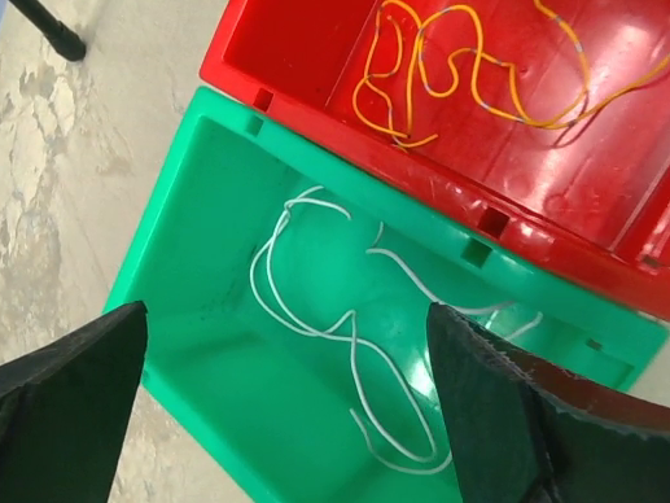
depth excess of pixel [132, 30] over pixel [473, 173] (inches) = 4.0
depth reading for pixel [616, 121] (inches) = 7.5
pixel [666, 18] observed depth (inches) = 7.1
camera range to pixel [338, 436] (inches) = 8.7
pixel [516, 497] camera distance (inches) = 3.5
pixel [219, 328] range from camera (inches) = 10.0
